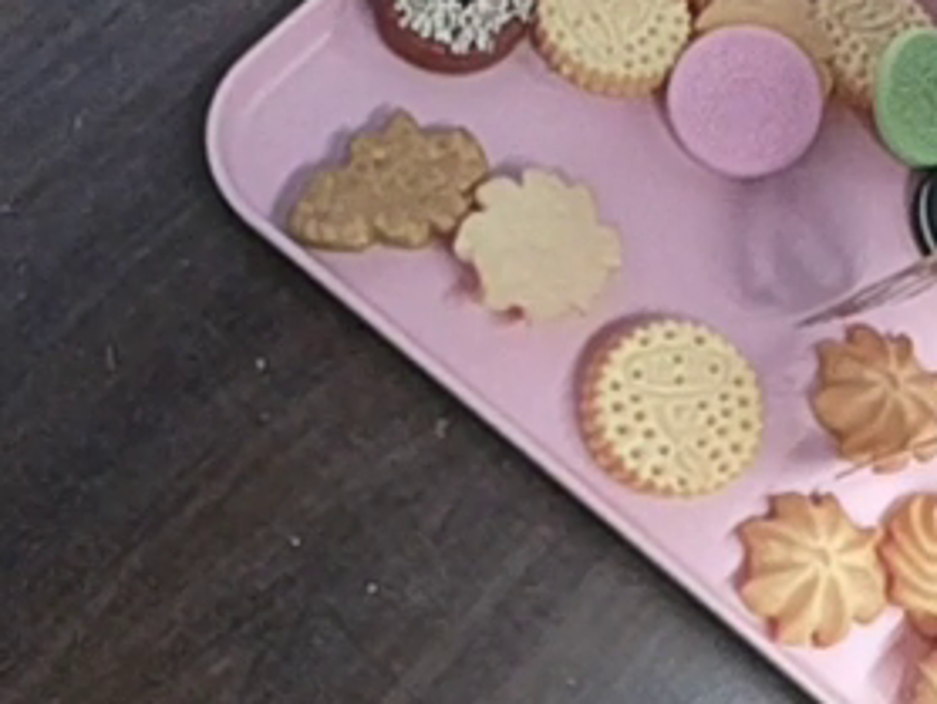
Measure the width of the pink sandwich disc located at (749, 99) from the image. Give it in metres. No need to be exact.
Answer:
Around 0.05 metres.
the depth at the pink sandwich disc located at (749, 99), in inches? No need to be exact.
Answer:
Around 12 inches.
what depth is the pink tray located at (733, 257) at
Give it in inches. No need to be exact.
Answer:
Around 12 inches.
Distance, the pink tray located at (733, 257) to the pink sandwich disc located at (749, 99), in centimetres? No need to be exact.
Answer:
Around 5 centimetres.
